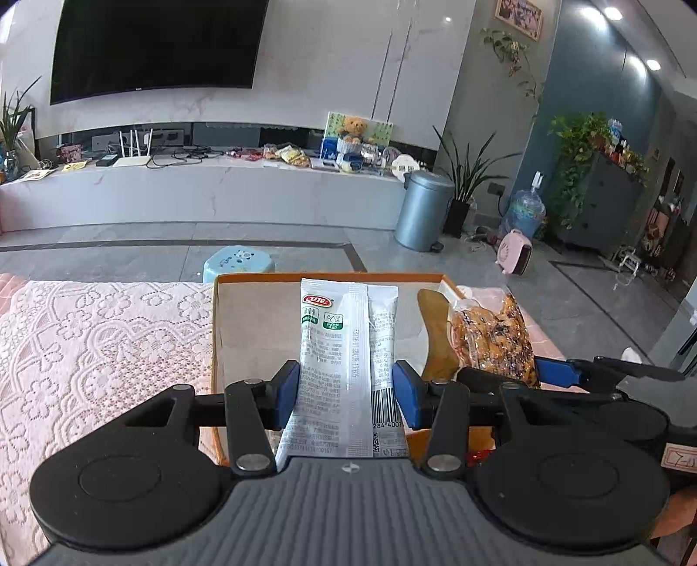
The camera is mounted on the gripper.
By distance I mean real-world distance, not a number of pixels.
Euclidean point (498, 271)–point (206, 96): 1.9 m
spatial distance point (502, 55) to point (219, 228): 2.1 m
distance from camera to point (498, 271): 1.8 m
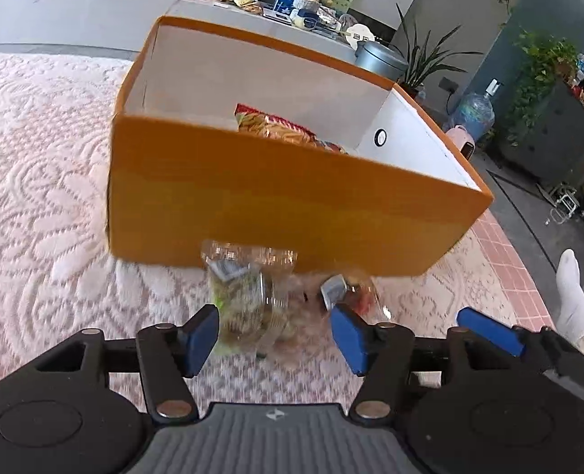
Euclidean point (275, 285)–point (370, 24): 2.0 m
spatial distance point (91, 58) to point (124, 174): 0.4 m
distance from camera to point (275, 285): 0.2 m
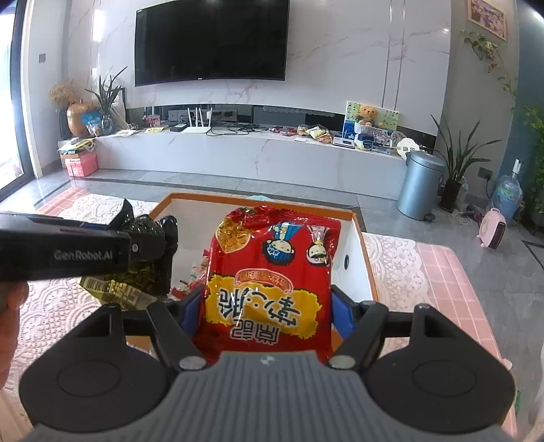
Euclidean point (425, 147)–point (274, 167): 1.1 m
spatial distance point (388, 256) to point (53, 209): 0.9 m
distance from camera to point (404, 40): 1.2 m
